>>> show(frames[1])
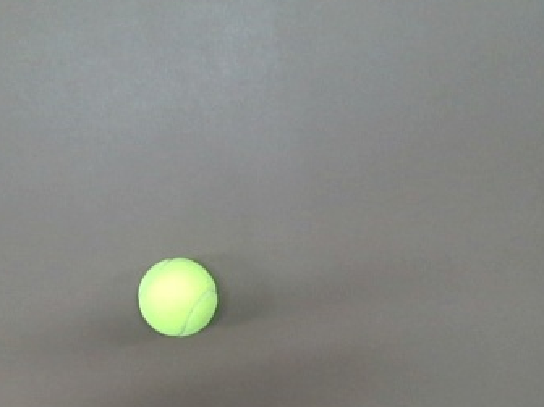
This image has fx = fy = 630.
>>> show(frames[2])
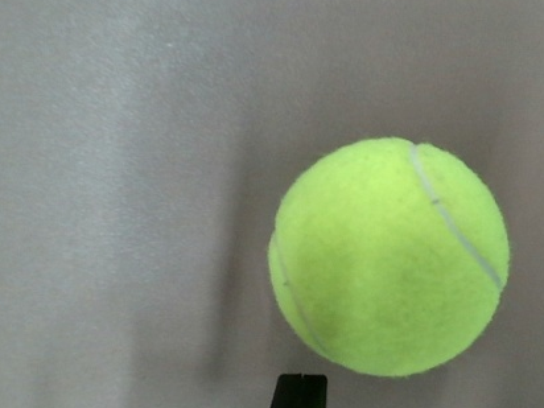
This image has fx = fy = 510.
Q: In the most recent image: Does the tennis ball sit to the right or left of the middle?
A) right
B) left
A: A
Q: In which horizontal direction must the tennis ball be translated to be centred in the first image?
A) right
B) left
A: A
